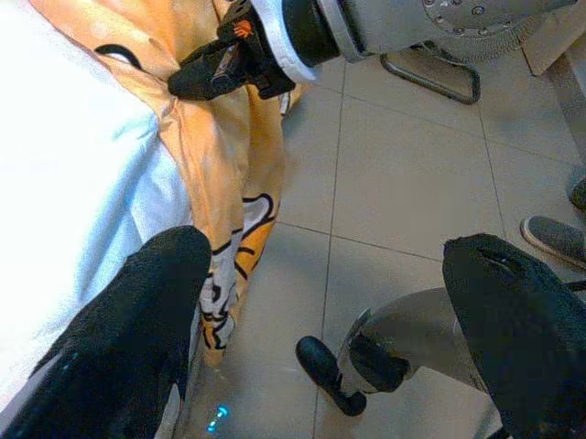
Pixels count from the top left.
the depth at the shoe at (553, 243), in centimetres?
104.9 cm.
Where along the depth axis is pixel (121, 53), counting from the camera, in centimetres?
25.1 cm.
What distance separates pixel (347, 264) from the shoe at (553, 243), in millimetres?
623 mm.
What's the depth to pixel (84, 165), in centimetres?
22.0 cm.
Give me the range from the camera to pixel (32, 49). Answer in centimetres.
24.4 cm.
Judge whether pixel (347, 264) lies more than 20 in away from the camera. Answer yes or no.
Yes.
